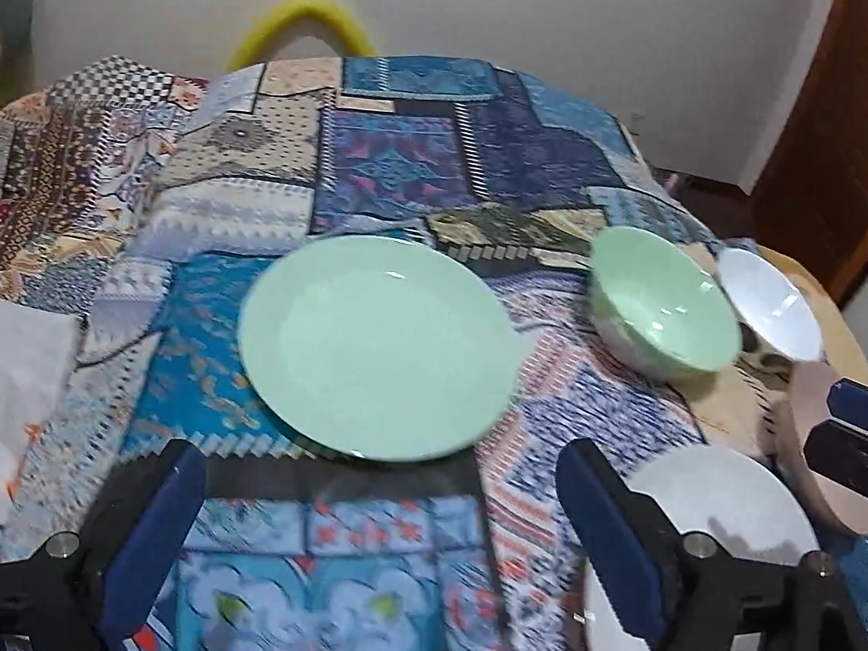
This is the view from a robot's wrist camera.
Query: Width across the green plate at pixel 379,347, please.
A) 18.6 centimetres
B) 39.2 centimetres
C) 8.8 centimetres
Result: A) 18.6 centimetres
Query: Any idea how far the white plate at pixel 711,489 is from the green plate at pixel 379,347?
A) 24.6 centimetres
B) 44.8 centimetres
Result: A) 24.6 centimetres
